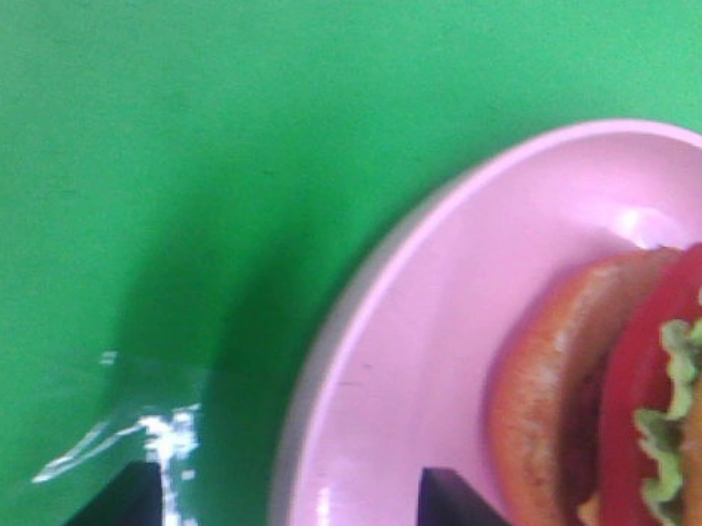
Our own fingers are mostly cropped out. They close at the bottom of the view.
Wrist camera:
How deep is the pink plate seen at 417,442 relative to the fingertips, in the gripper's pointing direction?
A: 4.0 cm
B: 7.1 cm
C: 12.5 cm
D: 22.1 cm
B: 7.1 cm
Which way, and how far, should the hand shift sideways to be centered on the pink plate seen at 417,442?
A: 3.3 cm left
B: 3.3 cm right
B: 3.3 cm right
